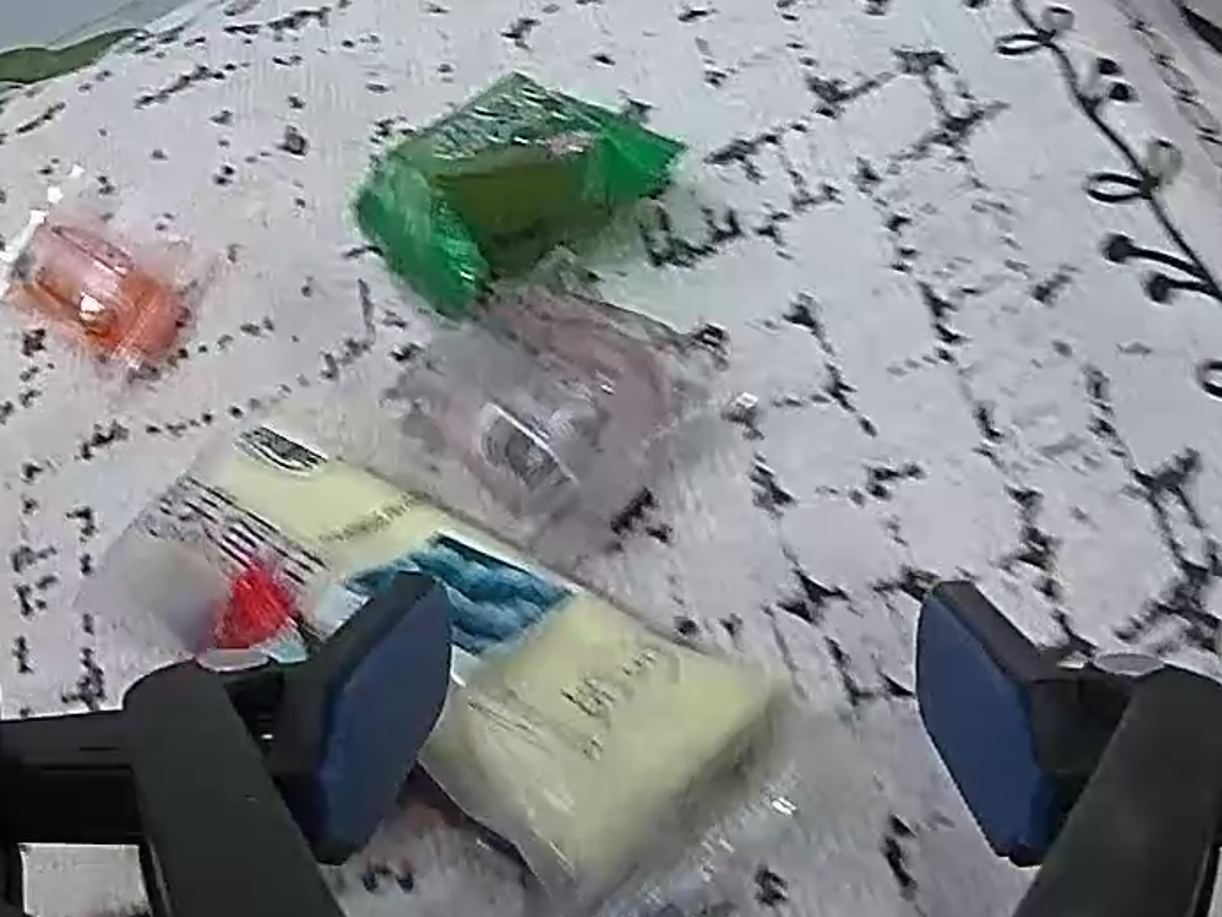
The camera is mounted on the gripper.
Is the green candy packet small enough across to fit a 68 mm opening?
Yes

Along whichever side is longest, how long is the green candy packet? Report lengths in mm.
It's about 54 mm long.

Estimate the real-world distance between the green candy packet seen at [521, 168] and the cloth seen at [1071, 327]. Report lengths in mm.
That's roughly 105 mm.

